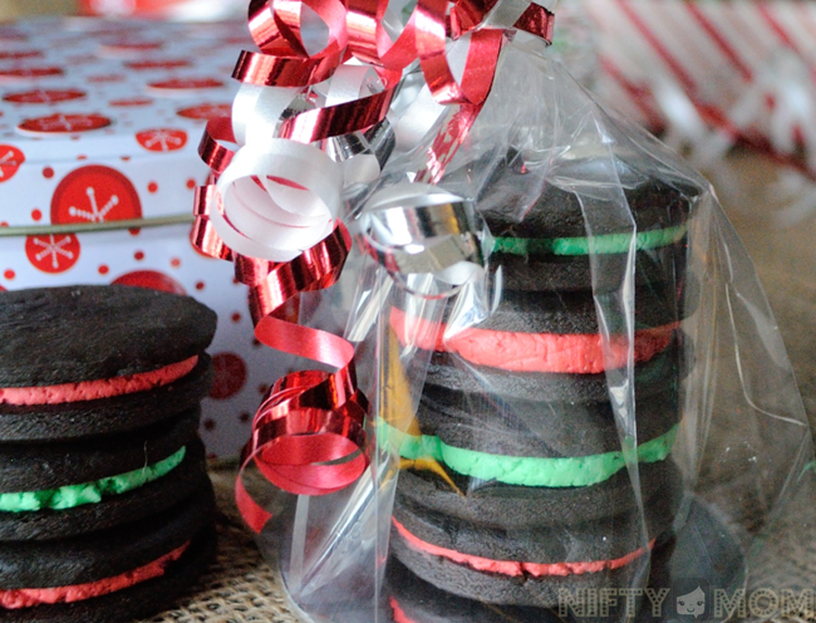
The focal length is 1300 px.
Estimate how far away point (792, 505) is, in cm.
28.6
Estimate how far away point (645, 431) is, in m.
0.26
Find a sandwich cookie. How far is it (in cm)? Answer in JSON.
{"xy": [531, 457], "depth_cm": 24.9}
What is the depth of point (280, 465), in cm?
26.8
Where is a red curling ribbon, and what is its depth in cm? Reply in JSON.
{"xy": [304, 400], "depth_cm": 25.8}
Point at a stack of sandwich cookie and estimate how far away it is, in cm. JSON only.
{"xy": [546, 416], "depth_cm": 24.8}
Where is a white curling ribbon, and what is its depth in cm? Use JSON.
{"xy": [276, 201], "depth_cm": 24.3}
